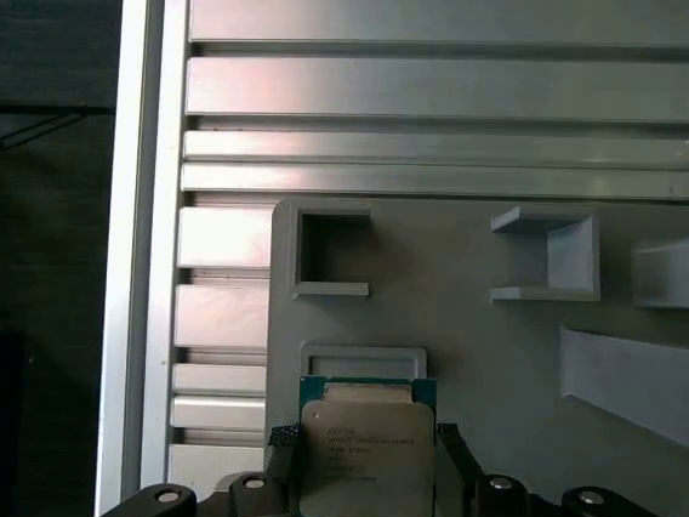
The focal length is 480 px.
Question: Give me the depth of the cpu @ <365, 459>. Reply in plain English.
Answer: Measured from the camera, the cpu @ <365, 459> is 6.0 in away.

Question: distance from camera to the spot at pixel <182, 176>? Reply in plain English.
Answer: The depth at the spot at pixel <182, 176> is 9.8 in.

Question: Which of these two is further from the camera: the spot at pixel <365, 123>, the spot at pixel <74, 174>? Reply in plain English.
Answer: Comparing how far the spot at pixel <365, 123> and the spot at pixel <74, 174> are from the camera, the farther is the spot at pixel <74, 174>.

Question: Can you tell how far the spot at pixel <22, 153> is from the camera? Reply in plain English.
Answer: The spot at pixel <22, 153> is at a depth of 44.4 in.

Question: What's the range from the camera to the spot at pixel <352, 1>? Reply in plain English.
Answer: Looking through the camera, the spot at pixel <352, 1> is about 9.9 in away.

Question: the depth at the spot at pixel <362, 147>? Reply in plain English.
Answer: From the viewpoint of this photo, the spot at pixel <362, 147> is 9.7 in away.

